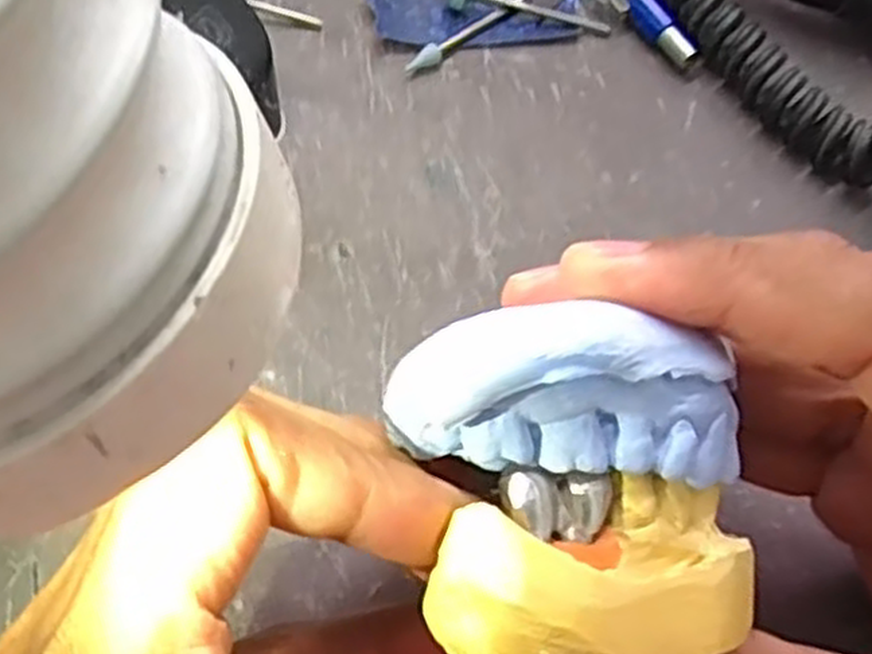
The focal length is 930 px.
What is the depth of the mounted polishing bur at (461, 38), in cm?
26.3
